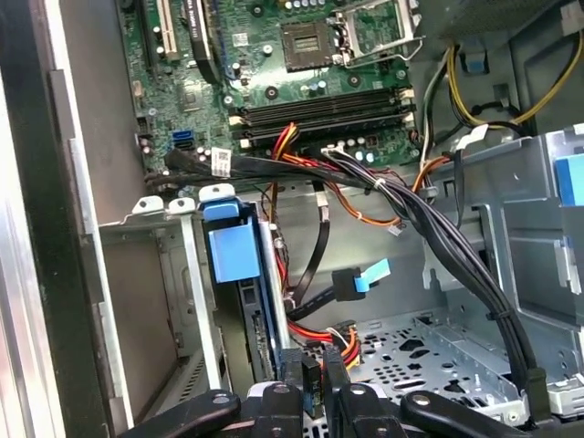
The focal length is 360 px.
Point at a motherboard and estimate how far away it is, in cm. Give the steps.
Position in the image: (225, 70)
Edge pixels: (132, 85), (408, 81)
Span in the image = sqrt((408 - 132)^2 + (85 - 81)^2) = 276 px
True span ≈ 24.4 cm
Depth = focal length * true span / span in the image = 360 * 24.4 / 276 = 31.8 cm
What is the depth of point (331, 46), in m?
0.322
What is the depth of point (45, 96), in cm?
15.7
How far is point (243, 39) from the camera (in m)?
0.319
